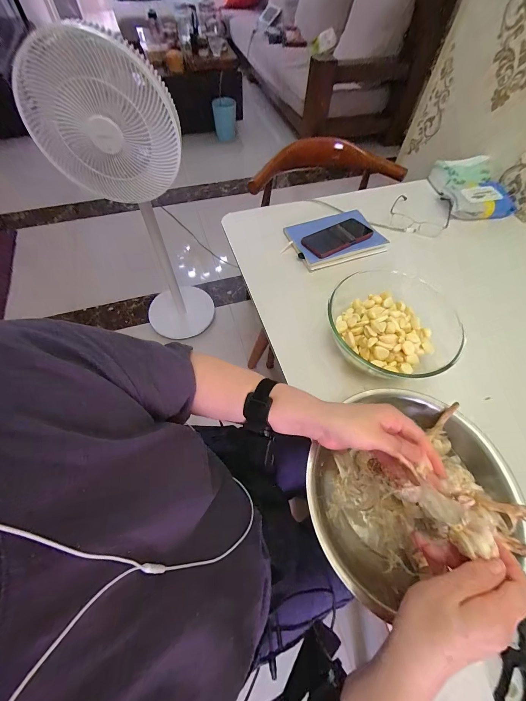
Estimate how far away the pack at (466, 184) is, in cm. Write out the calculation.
Edges: (428, 175), (514, 212)
True span ~ 25.0 cm
Span in the image = sqrt((514 - 428)**2 + (212 - 175)**2) = 94 px
Focal length ~ 280 px
Distance = focal length * true span / span in the image = 280 * 25.0 / 94 = 74.5 cm
